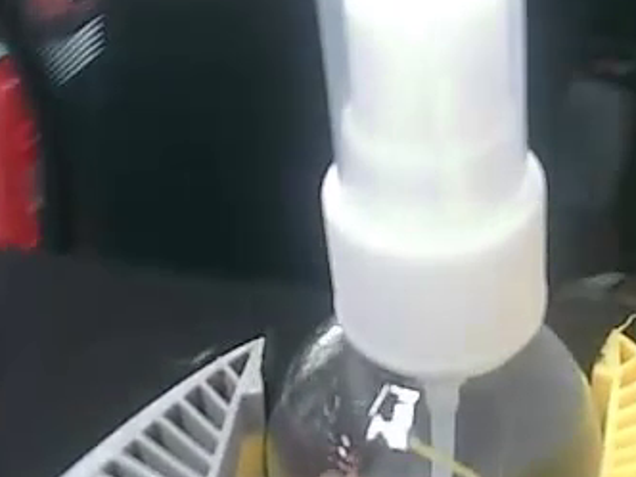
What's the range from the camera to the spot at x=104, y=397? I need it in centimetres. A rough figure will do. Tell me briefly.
The spot at x=104, y=397 appears at a camera distance of 38 centimetres.

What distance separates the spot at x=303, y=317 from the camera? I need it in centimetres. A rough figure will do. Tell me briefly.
In camera coordinates, the spot at x=303, y=317 has a depth of 43 centimetres.

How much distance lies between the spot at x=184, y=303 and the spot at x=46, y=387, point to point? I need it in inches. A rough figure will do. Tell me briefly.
The straight-line distance between the spot at x=184, y=303 and the spot at x=46, y=387 is 3 inches.

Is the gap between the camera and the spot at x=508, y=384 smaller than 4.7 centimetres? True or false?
false

